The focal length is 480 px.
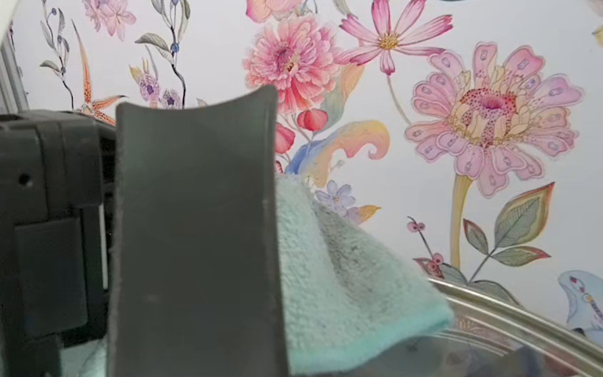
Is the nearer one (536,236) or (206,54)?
(536,236)

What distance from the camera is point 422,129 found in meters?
0.57

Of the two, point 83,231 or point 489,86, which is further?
point 489,86

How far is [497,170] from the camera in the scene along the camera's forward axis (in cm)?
56.2

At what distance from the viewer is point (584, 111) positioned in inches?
20.32

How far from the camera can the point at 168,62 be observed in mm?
648

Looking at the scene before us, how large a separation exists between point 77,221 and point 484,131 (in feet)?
1.66

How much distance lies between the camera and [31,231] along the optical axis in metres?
0.10

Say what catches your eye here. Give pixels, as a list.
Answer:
- cloth (347, 283)

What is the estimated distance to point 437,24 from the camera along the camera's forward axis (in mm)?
528

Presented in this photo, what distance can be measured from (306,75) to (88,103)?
36.6 cm

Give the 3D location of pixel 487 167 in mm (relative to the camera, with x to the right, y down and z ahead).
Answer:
(187, -18, 565)

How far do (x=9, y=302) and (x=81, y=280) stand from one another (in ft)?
0.06

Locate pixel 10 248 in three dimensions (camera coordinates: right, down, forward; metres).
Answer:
(-0.067, 0.012, 0.098)

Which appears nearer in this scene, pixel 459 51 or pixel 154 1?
pixel 459 51

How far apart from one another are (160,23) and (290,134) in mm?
220

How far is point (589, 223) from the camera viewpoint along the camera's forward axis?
55.0cm

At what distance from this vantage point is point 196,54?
63.0 cm
